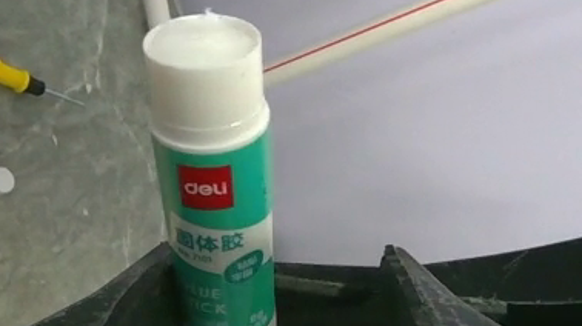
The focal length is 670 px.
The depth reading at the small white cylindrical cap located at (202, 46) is 0.10 m.
